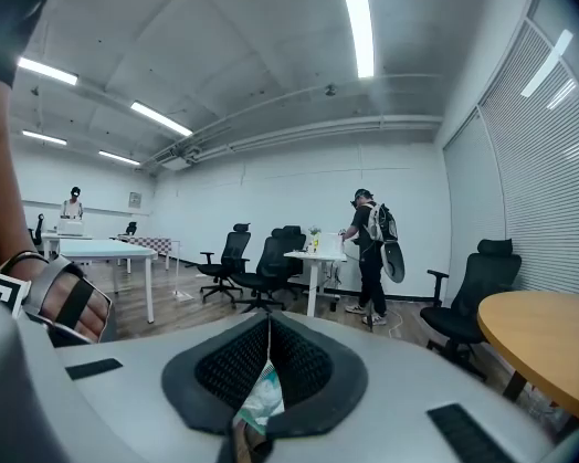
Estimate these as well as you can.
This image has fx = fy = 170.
Input: At what distance from the camera does the spot at (155,189) appear?
A) 1.40 metres
B) 4.81 metres
C) 2.60 metres
Output: B
Input: Is the gap between the camera and the spot at (234,222) smaller than 4.4 metres?
A) Yes
B) No
Output: A
Input: Can you tell if the spot at (193,209) is more than 8 metres away from the camera?
A) Yes
B) No
Output: B
